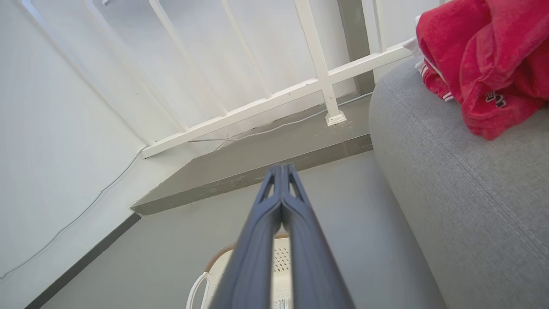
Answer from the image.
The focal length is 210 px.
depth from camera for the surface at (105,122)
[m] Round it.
Looks like 0.85 m.
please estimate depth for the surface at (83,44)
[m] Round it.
It's roughly 0.75 m from the lens.
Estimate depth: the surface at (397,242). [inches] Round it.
About 19 in from the camera.
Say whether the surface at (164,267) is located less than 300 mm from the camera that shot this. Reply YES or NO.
NO.
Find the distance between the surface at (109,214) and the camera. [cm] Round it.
95 cm or so.
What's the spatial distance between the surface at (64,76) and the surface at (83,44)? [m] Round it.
About 0.14 m, straight-line.
